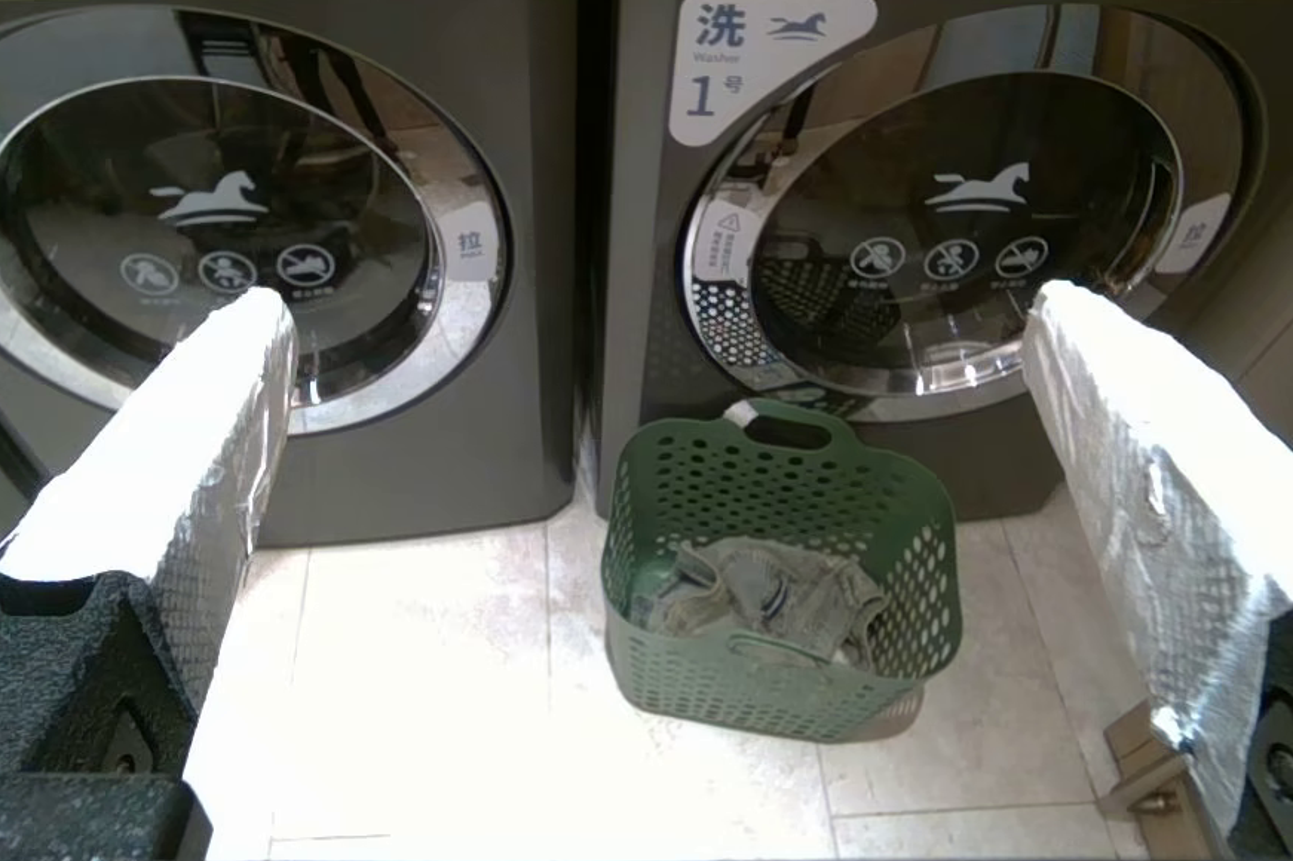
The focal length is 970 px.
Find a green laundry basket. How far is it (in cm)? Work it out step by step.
Position in the image: (840, 499)
Edges: (759, 730), (812, 411)
Apparent span = √((812 - 759)² + (730 - 411)²) = 323 px
Real span ≈ 39.6 cm
Depth = focal length · real span / apparent span = 970 · 39.6 / 323 = 118.9 cm
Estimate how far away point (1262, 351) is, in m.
1.112
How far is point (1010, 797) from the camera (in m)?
1.171
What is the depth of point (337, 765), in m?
1.191
